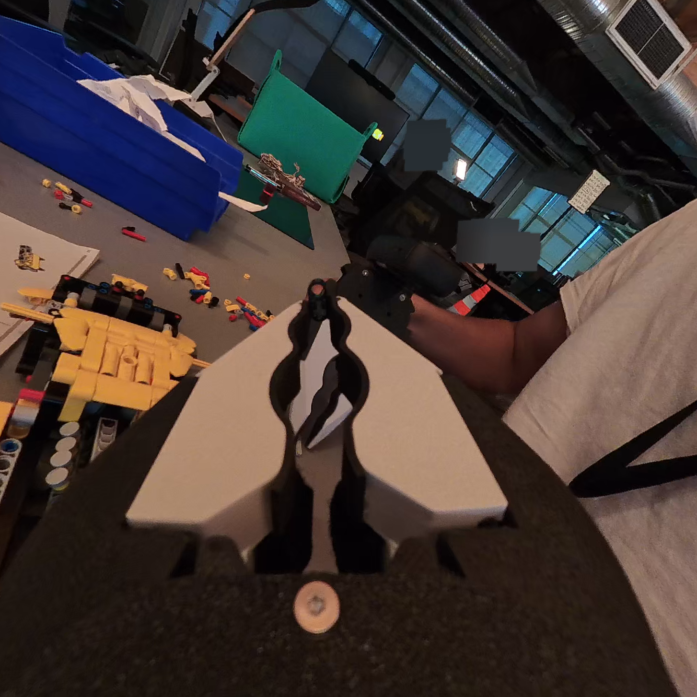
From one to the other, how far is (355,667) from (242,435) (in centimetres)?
4.4

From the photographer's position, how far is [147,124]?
1.363 feet

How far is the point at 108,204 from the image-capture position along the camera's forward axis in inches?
16.96

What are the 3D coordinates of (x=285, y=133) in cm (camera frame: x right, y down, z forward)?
(-22.2, -73.2, 128.2)

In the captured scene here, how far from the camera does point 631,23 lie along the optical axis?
2.956 m

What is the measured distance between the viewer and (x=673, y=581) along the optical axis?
0.264 metres

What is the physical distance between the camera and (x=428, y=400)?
0.090m

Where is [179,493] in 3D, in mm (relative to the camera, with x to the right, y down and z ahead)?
(-30, 25, 67)

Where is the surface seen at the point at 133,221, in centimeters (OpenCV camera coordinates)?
(-25.7, -15.1, 43.9)

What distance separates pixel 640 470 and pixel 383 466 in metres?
0.304

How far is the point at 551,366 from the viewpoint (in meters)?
0.408

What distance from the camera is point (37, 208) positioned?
1.124 ft

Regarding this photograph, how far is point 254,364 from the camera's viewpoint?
9.7 centimetres

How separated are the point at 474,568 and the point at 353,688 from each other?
2.4 cm

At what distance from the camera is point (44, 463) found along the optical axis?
17.0cm

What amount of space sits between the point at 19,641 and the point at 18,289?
0.966ft

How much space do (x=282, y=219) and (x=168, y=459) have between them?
84.3cm
